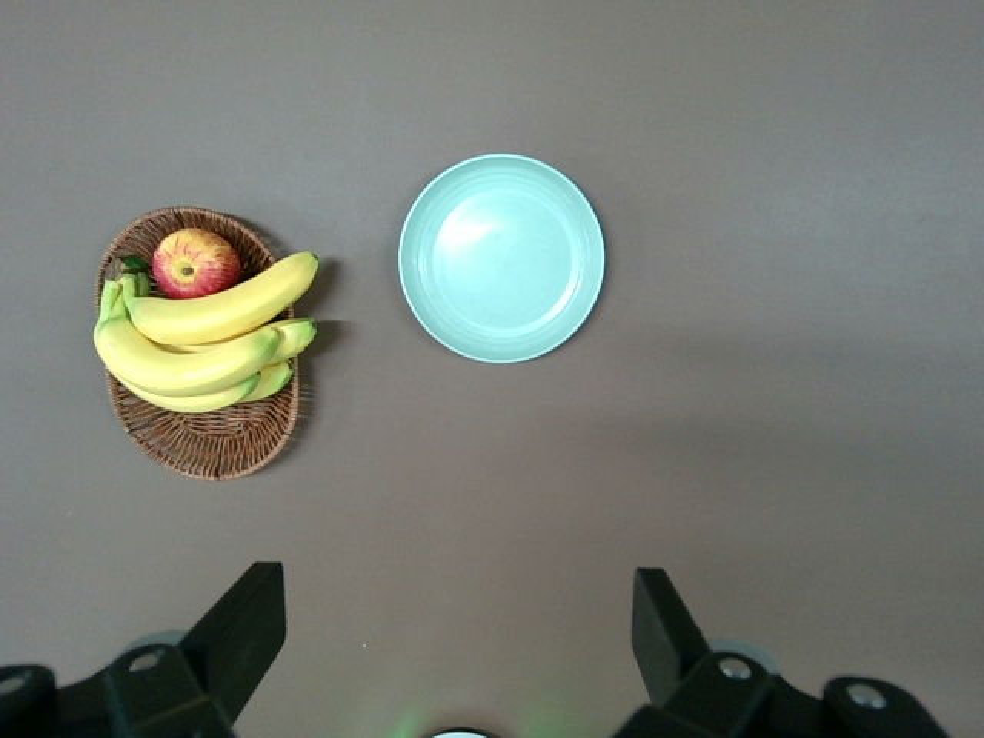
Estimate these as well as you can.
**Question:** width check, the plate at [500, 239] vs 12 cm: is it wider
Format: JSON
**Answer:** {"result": true}

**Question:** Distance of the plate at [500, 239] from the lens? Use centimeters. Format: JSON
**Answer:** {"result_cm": 58.8}

